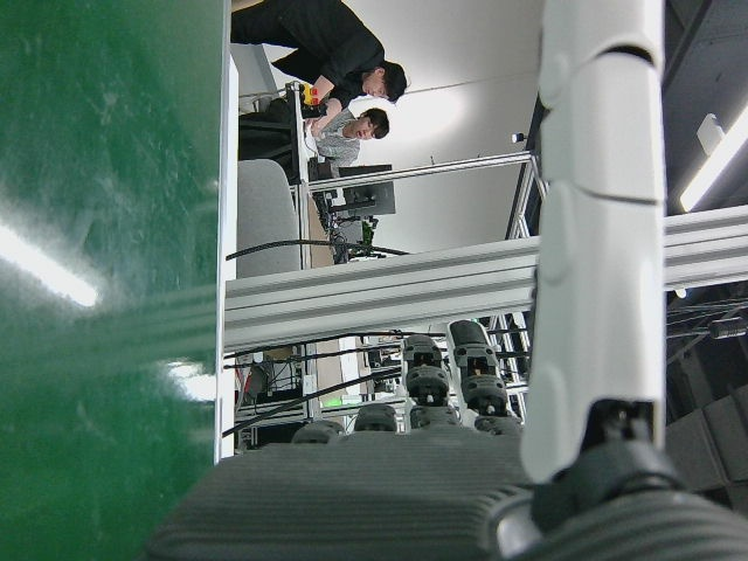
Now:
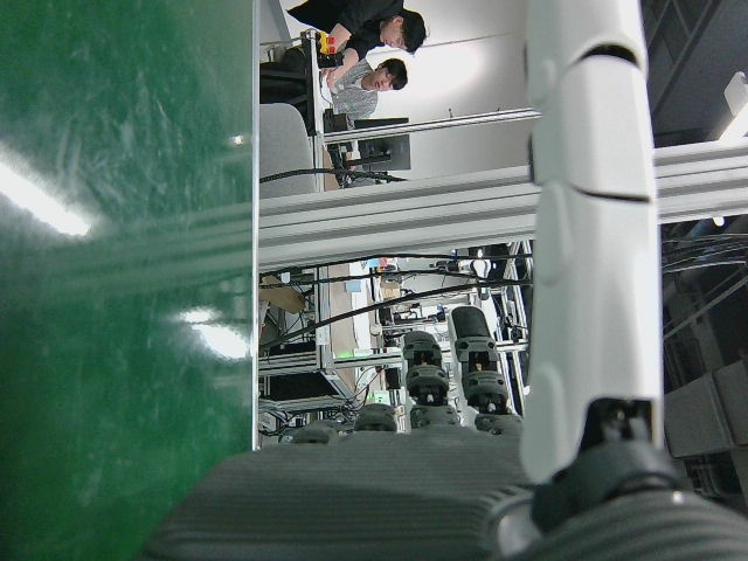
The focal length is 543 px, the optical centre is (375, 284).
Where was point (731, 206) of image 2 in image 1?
[693, 279]
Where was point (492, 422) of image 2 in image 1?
on the gripper
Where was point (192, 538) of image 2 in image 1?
on the gripper
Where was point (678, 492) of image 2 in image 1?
on the gripper
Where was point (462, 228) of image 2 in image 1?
[432, 306]
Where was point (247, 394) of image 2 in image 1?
hidden
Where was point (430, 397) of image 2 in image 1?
on the gripper
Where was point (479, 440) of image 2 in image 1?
on the gripper
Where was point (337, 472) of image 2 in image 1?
on the gripper
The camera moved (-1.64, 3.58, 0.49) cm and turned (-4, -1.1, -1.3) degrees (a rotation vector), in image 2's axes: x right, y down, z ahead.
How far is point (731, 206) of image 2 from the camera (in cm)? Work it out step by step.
Same point in image 1: (693, 279)
Lens distortion: small
Without the rotation = (693, 279) rotated by (4, 1.1, 1.3) degrees = (708, 248)
Disparity in y = 248 − 206 = 42 px
Pixels from centre = 248 − 284 = -36 px
Depth = (focal length × move down − pixels from centre × move ahead) / disparity = (543 × 3.58 − (-36) × 0.49) / 42 = (1943.94 − (-17.64)) / 42 = 1961.58 / 42 = 46.7 cm
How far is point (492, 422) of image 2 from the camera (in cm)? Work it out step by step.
Same point in image 1: it moves with the camera, so can't triangulate
Depth by eye ≈ 17.9 cm
